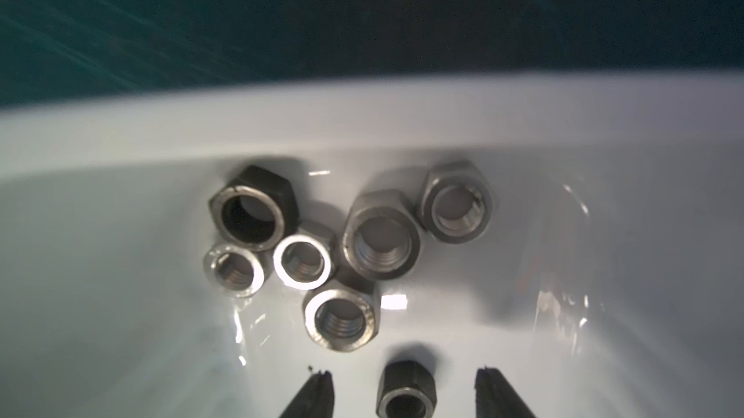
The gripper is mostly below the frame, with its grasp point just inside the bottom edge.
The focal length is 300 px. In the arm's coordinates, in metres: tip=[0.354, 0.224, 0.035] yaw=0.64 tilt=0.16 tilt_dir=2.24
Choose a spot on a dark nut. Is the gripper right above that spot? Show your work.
Dark nut: pixel (407, 400)
Where the gripper would land: (397, 377)
Gap right in the image ≈ 0.003 m
Gap up in the image ≈ -0.011 m
Image right, in the arm's axes = (cos(yaw), sin(yaw)) = (cos(0.64), sin(0.64)) = (0.802, 0.597)
Image up, in the arm's axes = (-sin(yaw), cos(yaw)) = (-0.597, 0.802)
Move = gap right * image right + gap up * image up = 0.003 * (0.802, 0.597) + (-0.011) * (-0.597, 0.802) = (0.009, -0.007) m
Goal = tip + move = (0.354, 0.224) + (0.009, -0.007) = (0.363, 0.217) m
Distance to move = sqrt(0.009^2 + (-0.007)^2) = 0.011 m
Lined up (within 0.02 m)? 0.011 < 0.02, so yes
